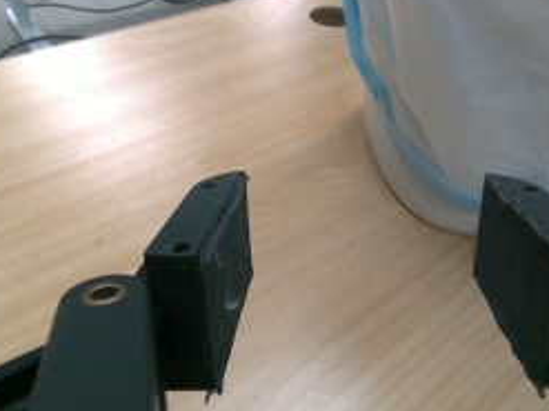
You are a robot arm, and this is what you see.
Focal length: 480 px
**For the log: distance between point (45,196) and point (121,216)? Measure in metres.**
0.052

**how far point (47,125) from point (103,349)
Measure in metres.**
0.343

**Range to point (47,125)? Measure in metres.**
0.370

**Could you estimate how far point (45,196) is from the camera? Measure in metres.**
0.317

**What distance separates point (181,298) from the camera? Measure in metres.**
0.081

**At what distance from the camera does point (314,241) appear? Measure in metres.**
0.288

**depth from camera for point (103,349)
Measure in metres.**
0.065

